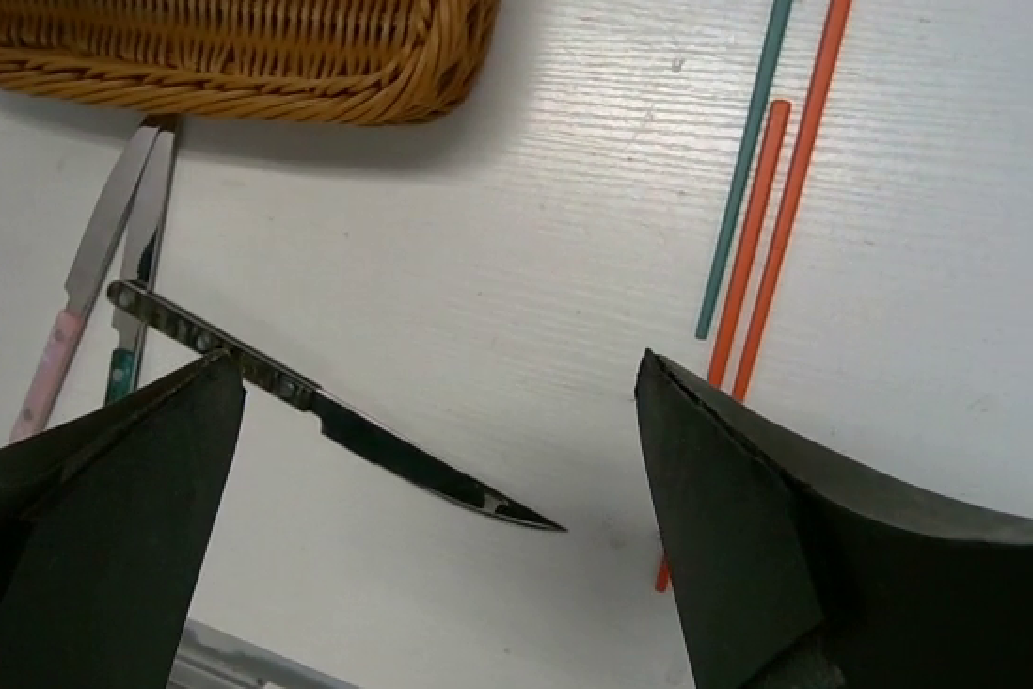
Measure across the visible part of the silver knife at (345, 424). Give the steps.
Actual size ≈ 21.7 cm
Edges: (109, 285), (513, 523)
Apparent size = √((513 - 109)² + (523 - 285)²) = 469 px
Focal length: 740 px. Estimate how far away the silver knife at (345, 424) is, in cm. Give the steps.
Depth = focal length × actual size / apparent size = 740 × 21.7 / 469 = 34.2 cm
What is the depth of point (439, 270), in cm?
30.7
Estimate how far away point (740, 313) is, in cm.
27.2
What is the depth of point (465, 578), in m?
0.31
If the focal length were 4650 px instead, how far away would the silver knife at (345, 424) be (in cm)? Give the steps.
Depth = focal length × actual size / apparent size = 4650 × 21.7 / 469 = 215.1 cm
